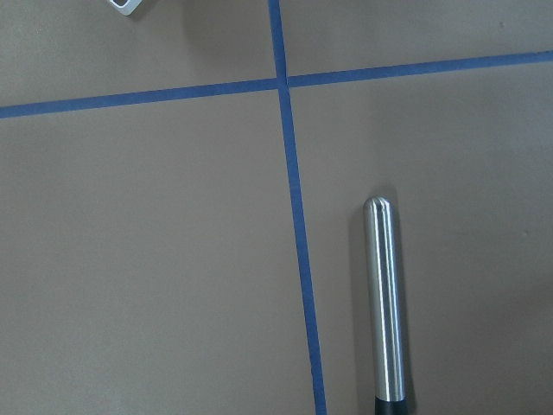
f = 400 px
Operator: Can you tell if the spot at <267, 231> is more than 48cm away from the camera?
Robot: Nope.
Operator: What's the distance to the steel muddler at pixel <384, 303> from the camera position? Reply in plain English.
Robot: It's about 35cm away.
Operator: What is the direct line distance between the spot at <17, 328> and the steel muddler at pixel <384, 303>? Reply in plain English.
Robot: Straight line: 32cm.
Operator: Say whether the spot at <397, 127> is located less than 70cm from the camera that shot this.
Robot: Yep.
